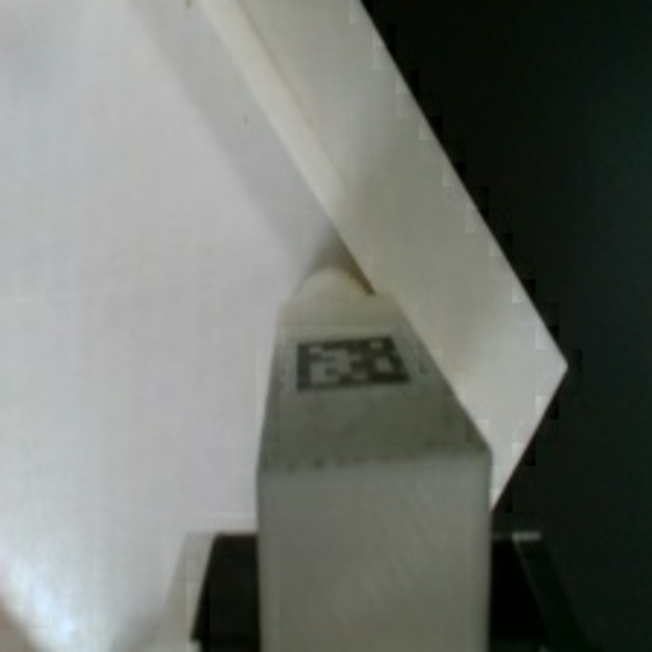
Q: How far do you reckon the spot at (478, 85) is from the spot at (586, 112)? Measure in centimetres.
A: Looks like 3.5cm.
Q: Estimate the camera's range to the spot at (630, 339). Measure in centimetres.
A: The depth is 15.2cm.
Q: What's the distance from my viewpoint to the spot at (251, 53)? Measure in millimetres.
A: 111mm from the camera.
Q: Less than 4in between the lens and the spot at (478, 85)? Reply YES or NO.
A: NO
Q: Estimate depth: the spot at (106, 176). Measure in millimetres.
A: Around 137mm.
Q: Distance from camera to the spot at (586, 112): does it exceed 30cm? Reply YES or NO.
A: NO
